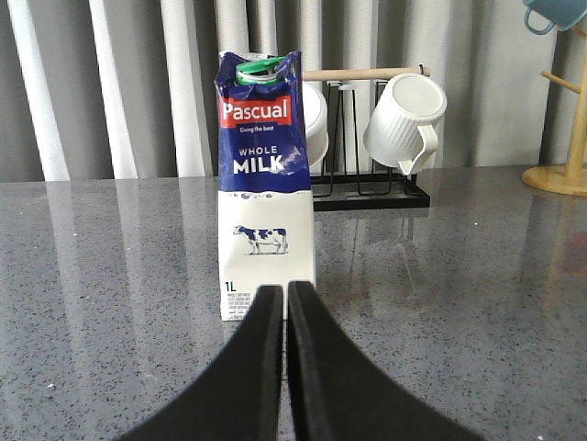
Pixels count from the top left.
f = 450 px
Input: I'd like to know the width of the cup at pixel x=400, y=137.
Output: around 8.3 cm
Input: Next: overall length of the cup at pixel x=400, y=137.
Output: around 11.7 cm
